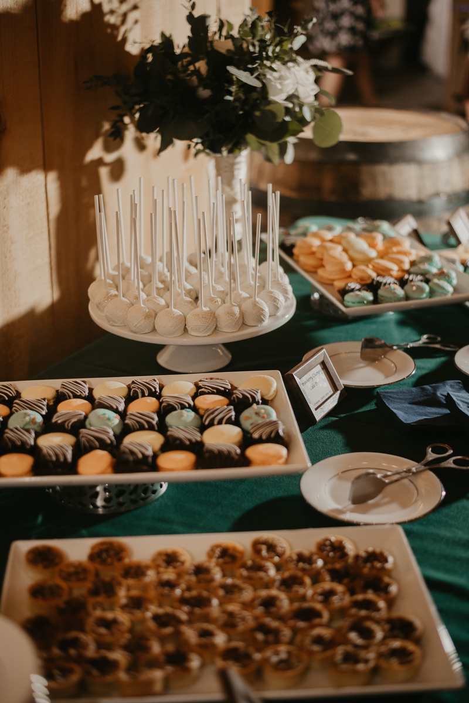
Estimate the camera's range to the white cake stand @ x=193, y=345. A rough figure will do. 1.4 m
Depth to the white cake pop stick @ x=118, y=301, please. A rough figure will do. 1.3 m
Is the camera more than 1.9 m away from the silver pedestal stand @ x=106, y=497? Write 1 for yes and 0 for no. 0
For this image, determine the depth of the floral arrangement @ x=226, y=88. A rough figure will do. 1.5 m
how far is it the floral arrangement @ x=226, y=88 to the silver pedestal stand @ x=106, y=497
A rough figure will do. 0.7 m
